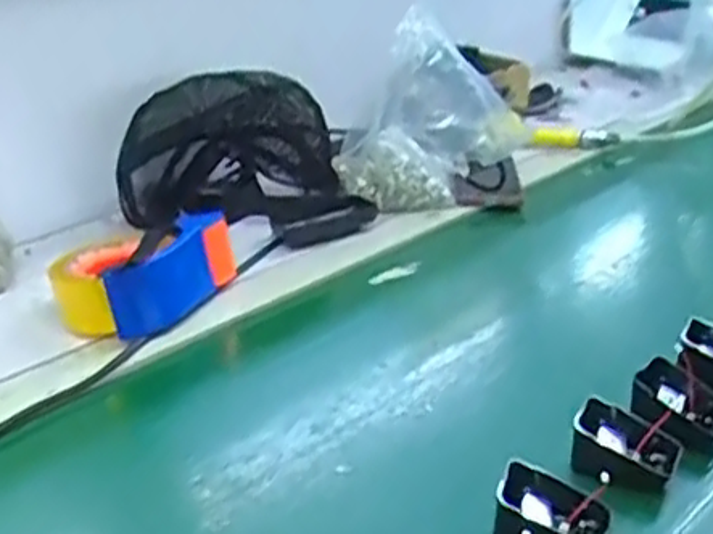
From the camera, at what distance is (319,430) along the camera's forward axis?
65.6 centimetres

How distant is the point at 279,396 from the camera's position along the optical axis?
2.751 feet

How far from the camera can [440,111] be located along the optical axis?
37.58 inches

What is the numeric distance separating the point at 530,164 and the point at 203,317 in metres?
0.771

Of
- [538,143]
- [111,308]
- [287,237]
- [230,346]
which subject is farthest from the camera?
[538,143]

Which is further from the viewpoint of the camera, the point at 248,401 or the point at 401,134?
the point at 401,134

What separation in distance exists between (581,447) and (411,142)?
49.3cm

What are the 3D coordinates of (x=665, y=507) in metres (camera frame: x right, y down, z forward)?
(0.200, 0.155, 0.584)

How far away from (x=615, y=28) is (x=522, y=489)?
1.217 meters

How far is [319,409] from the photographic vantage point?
0.682 m

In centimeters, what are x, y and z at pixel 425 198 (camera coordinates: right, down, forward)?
(7.7, -7.6, 100.8)

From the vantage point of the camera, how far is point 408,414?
0.671 m

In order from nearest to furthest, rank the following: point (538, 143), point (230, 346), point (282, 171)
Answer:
point (230, 346)
point (282, 171)
point (538, 143)

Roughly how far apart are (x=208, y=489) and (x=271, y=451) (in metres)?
0.242

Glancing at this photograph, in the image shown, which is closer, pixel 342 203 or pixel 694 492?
pixel 694 492

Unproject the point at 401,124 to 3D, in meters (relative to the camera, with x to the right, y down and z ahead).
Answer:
(0.050, -0.158, 1.010)

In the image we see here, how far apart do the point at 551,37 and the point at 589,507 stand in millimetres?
1193

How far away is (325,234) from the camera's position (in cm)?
94.0

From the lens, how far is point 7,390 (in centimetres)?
70.5

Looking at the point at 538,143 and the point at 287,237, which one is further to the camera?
the point at 538,143

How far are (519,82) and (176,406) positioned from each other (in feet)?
2.080

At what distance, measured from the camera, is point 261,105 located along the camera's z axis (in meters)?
1.020

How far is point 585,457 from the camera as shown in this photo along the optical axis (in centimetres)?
60.5
